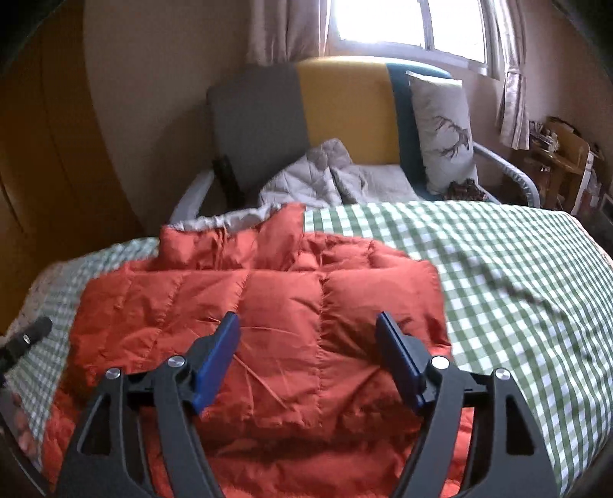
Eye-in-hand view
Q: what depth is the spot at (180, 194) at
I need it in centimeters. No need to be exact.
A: It's roughly 122 centimeters from the lens.
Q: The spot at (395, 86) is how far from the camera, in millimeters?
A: Looks like 762 millimeters.
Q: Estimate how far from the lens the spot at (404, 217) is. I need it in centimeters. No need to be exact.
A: 38 centimeters or so.
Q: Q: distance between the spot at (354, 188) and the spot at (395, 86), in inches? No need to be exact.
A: roughly 22 inches
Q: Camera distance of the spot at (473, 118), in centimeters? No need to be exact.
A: About 105 centimeters.
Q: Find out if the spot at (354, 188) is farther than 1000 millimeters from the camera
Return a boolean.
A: false
